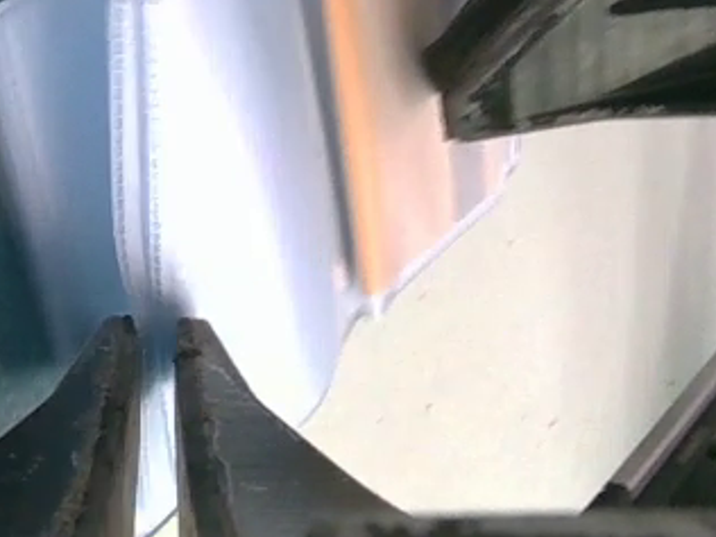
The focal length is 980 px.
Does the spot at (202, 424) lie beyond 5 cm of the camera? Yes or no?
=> yes
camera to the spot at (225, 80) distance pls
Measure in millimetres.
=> Approximately 139 mm.
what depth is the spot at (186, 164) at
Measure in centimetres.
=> Roughly 13.6 cm.
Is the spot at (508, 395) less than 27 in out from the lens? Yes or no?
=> yes
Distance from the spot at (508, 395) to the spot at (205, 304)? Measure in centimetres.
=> About 17.4 cm apart.
